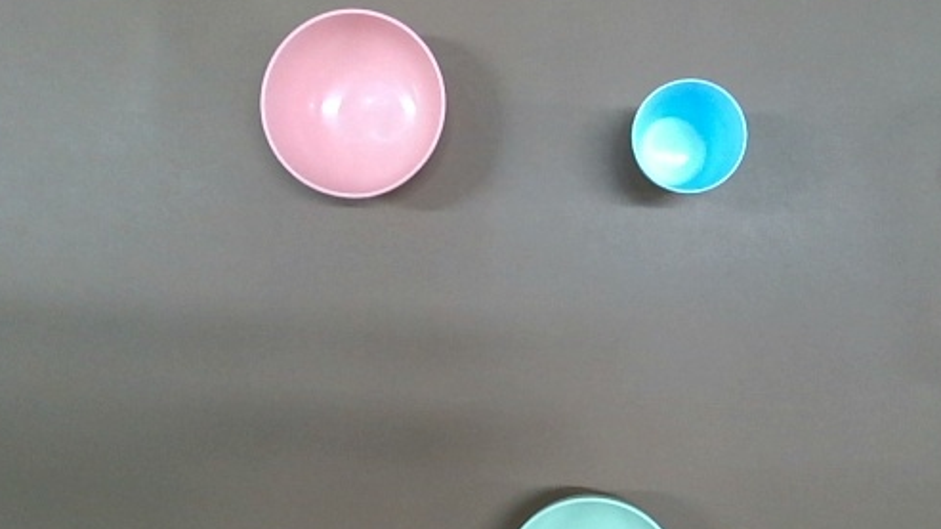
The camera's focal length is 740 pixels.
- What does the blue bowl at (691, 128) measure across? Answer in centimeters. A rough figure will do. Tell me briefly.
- About 8 centimeters.
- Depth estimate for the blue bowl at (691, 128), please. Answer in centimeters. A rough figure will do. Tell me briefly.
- 56 centimeters from the camera.
